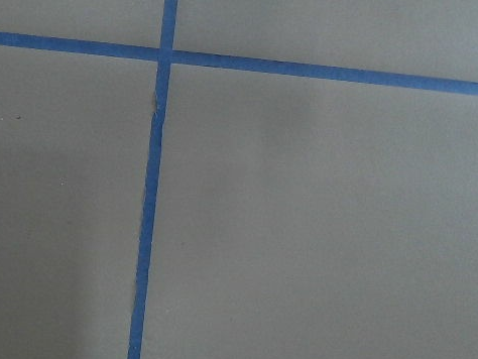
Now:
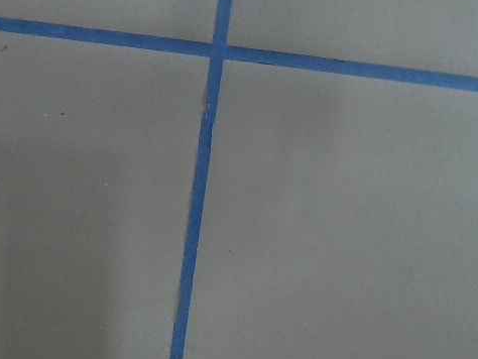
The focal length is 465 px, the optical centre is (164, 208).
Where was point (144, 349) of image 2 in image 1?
[104, 342]
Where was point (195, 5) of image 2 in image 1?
[142, 13]
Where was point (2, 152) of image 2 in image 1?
out of view
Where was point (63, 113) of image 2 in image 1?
[19, 117]
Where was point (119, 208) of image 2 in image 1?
[76, 206]
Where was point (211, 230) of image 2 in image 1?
[164, 225]
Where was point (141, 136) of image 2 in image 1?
[95, 137]
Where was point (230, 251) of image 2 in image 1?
[183, 245]
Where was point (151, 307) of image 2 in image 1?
[110, 300]
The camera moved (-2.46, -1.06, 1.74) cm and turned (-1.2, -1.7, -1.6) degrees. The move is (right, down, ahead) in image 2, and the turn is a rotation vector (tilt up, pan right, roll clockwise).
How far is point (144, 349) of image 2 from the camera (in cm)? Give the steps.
In image 1: (104, 342)
Lens distortion: small
With the camera's turn undone = (104, 342) rotated by (1.2, 1.7, 1.6) degrees = (115, 330)
Parallax in x = 115 - 144 = -29 px
Pixels from centre = 115 - 164 = -49 px
Depth = (focal length * move right - pixels from centre * move ahead) / parallax = (465 * (-2.46) - (-49) * 1.74) / (-29) = (-1143.9 - (-85.26)) / (-29) = -1058.64 / (-29) = 36.5 cm
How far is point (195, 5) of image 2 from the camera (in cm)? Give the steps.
In image 1: (142, 13)
Lens distortion: small
With the camera's turn undone = (142, 13) rotated by (1.2, 1.7, 1.6) degrees = (161, 1)
Parallax in x = 161 - 195 = -34 px
Pixels from centre = 161 - 164 = -3 px
Depth = (focal length * move right - pixels from centre * move ahead) / parallax = (465 * (-2.46) - (-3) * 1.74) / (-34) = (-1143.9 - (-5.22)) / (-34) = -1138.68 / (-34) = 33.5 cm
